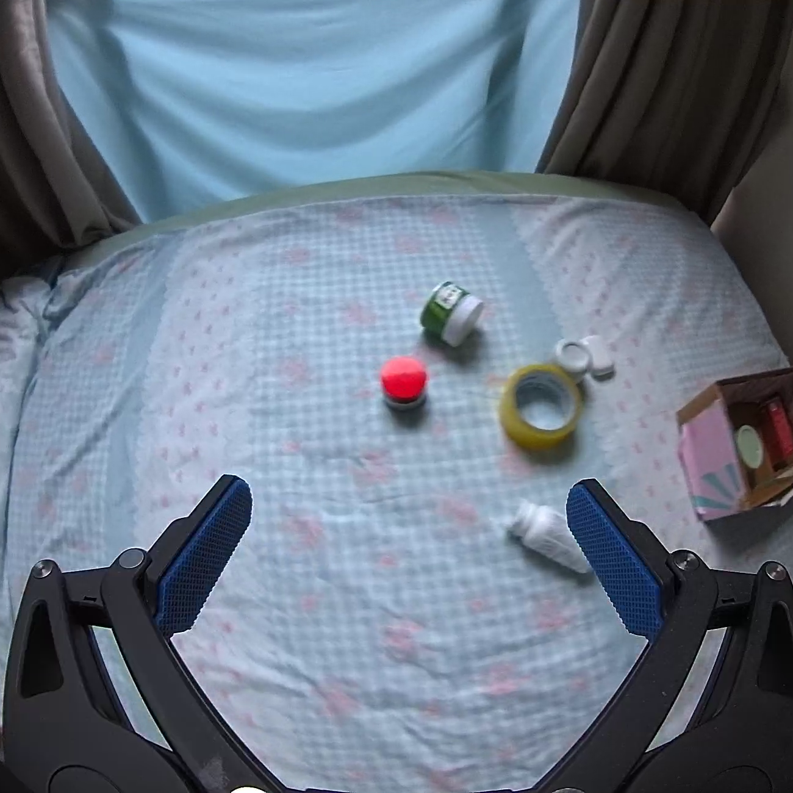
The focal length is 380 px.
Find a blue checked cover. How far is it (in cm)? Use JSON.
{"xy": [289, 342], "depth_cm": 48.3}
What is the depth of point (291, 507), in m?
0.38
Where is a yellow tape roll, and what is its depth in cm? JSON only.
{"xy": [540, 406], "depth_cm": 45.3}
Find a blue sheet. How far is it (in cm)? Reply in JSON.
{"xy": [301, 92], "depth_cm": 65.2}
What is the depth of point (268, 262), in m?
0.55
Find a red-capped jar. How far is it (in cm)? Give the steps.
Location: (403, 383)
Edges: (403, 356), (403, 410)
Size in the image = 410 - 356 = 54 px
Real size ~ 6.2 cm
Depth = focal length * real size / size in the image = 380 * 6.2 / 54 = 43.6 cm
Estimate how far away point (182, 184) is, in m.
0.77
